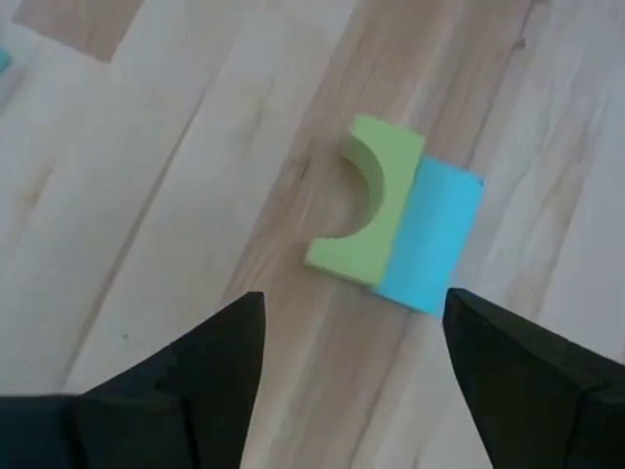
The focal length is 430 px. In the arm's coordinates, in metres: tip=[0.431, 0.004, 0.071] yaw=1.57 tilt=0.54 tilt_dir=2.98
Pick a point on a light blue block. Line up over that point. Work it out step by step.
Light blue block: pixel (427, 235)
Spot straight below the gripper: (322, 309)
Gap right in the image ≈ 0.040 m
Gap up in the image ≈ 0.030 m
Image right, in the arm's axes = (cos(yaw), sin(yaw)) = (cos(1.57), sin(1.57)) = (0.001, 1.000)
Image up, in the arm's axes = (-sin(yaw), cos(yaw)) = (-1.000, 0.001)
Move = gap right × image right + gap up × image up = 0.040 × (0.001, 1.000) + 0.030 × (-1.000, 0.001) = (-0.030, 0.040) m
Goal = tip + move = (0.431, 0.004) + (-0.030, 0.040) = (0.401, 0.044) m
Distance to move = √((-0.030)² + 0.040²) = 0.050 m
Lined up before moving (within 0.02 m)? 0.050 ≥ 0.02, so no
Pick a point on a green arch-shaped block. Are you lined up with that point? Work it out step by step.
Green arch-shaped block: pixel (391, 205)
Spot straight below the gripper: (322, 309)
Gap right in the image ≈ 0.022 m
Gap up in the image ≈ 0.038 m
Image right, in the arm's axes = (cos(yaw), sin(yaw)) = (cos(1.57), sin(1.57)) = (0.001, 1.000)
Image up, in the arm's axes = (-sin(yaw), cos(yaw)) = (-1.000, 0.001)
Move = gap right × image right + gap up × image up = 0.022 × (0.001, 1.000) + 0.038 × (-1.000, 0.001) = (-0.038, 0.022) m
Goal = tip + move = (0.431, 0.004) + (-0.038, 0.022) = (0.393, 0.026) m
Distance to move = √((-0.038)² + 0.022²) = 0.044 m
Lined up (within 0.02 m)? 0.044 ≥ 0.02, so no
